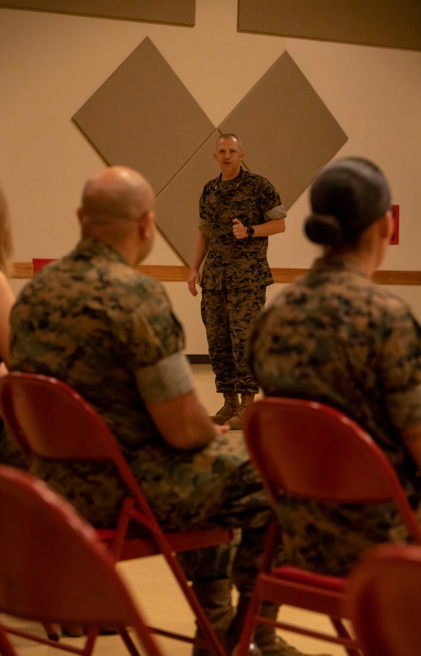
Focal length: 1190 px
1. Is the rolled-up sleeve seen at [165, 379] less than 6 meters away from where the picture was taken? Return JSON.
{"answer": true}
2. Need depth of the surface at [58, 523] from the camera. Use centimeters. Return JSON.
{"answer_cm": 253.9}
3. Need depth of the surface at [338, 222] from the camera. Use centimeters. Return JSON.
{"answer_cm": 321.4}
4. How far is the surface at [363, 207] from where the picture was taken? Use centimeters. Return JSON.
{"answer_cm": 320.7}
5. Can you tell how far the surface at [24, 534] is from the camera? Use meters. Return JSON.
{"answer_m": 2.589}
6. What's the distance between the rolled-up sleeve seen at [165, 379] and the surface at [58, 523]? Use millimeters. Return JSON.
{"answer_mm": 793}
